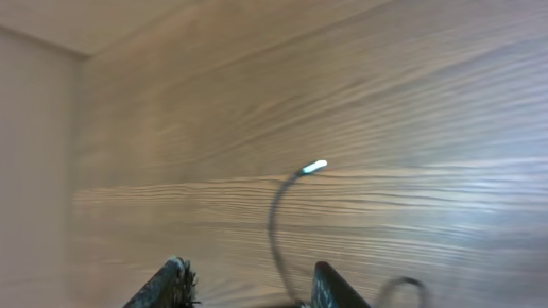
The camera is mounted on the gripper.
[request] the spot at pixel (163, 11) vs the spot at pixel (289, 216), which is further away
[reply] spot at pixel (163, 11)
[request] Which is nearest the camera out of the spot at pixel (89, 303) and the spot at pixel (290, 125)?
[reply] spot at pixel (290, 125)
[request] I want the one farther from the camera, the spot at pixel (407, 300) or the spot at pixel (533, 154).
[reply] spot at pixel (407, 300)
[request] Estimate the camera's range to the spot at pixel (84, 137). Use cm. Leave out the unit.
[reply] 93.0
